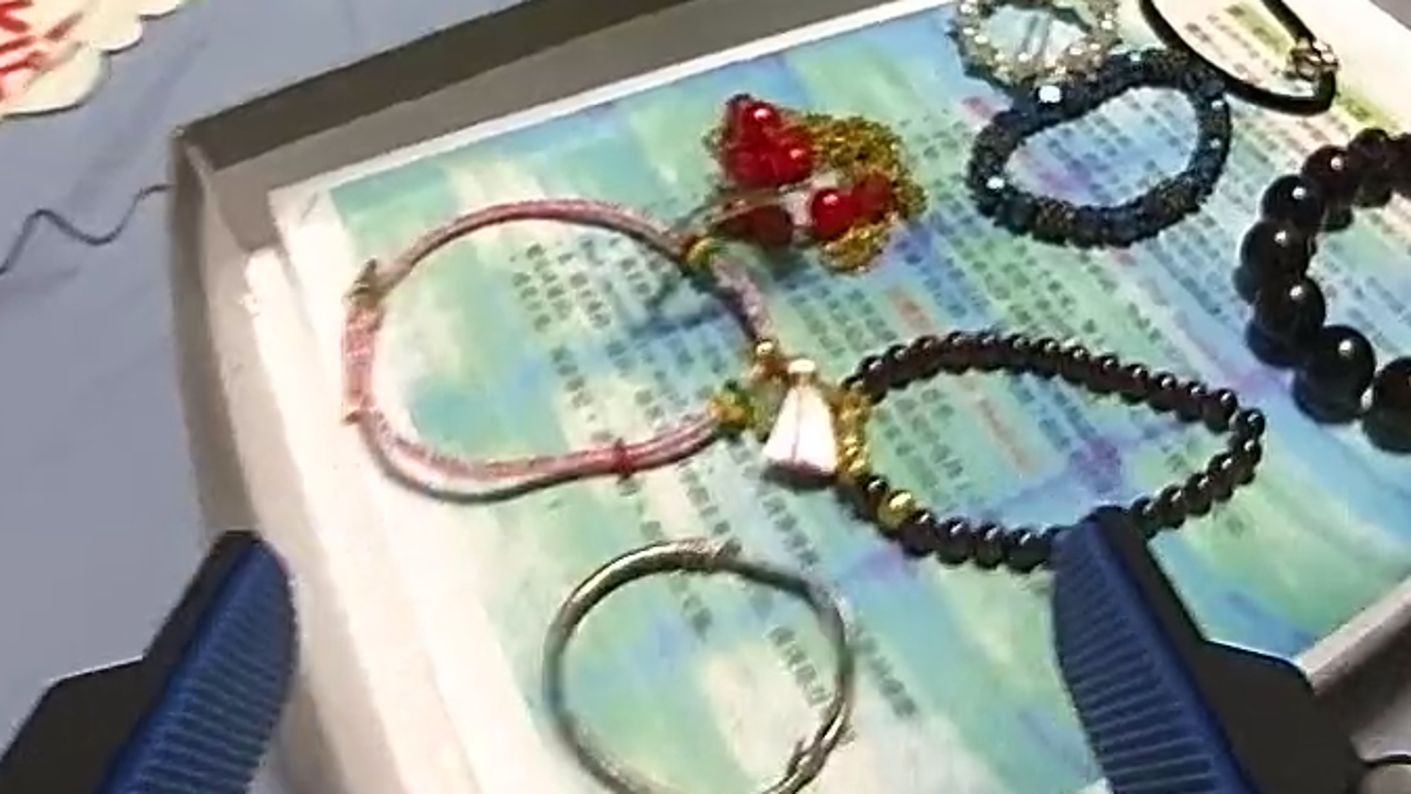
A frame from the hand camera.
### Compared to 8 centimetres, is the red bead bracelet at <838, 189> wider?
No

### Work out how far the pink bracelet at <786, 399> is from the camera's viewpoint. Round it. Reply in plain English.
Estimated at 22 centimetres.

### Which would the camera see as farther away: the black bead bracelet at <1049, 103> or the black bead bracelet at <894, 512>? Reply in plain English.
I think the black bead bracelet at <1049, 103>.

